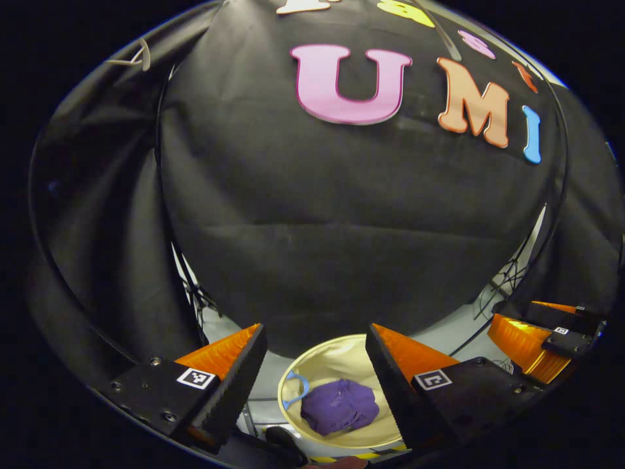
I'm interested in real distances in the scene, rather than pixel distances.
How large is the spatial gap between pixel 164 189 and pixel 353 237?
1.636 feet

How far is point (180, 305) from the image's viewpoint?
45.3 cm

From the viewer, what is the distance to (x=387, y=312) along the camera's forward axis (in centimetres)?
63.0

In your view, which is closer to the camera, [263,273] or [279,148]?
[279,148]

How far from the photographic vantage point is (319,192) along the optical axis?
461mm

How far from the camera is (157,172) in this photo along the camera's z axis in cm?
38.9

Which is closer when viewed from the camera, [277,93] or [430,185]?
[277,93]

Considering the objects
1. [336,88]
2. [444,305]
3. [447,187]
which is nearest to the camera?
[336,88]

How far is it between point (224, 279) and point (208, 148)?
38.1 cm

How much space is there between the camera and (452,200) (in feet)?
1.555

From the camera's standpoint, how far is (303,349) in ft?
2.187

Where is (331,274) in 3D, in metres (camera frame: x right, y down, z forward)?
(0.048, 0.119, 0.535)

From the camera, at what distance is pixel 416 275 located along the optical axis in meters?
0.573

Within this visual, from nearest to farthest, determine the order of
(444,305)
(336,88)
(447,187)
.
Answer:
(336,88), (447,187), (444,305)

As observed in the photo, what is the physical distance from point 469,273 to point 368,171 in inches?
21.71

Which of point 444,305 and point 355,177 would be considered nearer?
point 355,177

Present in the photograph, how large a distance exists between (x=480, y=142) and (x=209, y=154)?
27.65 inches

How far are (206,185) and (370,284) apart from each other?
0.518 metres

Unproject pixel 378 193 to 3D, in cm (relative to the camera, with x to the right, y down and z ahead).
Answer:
(15.7, -11.1, 47.2)

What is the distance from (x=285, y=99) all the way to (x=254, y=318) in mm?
678

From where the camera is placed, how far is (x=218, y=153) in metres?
0.397

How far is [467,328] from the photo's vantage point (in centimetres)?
76.6

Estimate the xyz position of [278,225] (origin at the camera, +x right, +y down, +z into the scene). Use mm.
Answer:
(-77, -25, 475)
